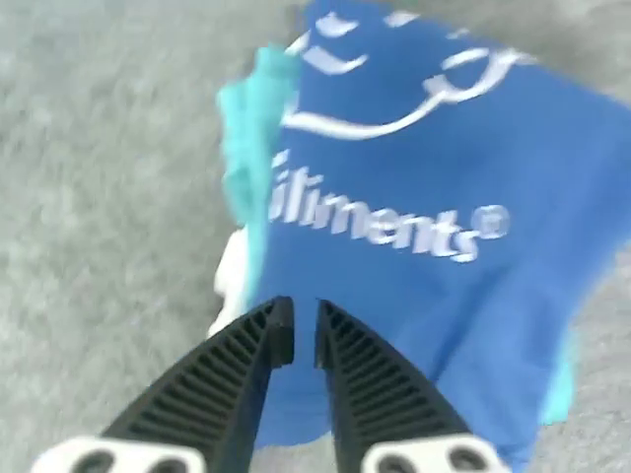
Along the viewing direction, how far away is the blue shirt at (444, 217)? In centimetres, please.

From where the picture was taken, the blue shirt at (444, 217) is about 18.1 cm away.

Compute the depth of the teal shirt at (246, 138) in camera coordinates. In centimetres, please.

From the viewpoint of this photo, the teal shirt at (246, 138) is 17.3 cm away.

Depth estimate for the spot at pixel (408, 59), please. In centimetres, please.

Relative to the camera, the spot at pixel (408, 59) sits at a depth of 17.2 cm.

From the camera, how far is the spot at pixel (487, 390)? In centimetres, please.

The z-distance from the camera to the spot at pixel (487, 390) is 18.8 cm.

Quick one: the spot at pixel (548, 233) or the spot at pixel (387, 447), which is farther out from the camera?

Looking at the spot at pixel (387, 447) and the spot at pixel (548, 233), the one further back is the spot at pixel (548, 233).

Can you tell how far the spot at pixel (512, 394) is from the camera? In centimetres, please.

The distance from the camera to the spot at pixel (512, 394) is 18.8 cm.

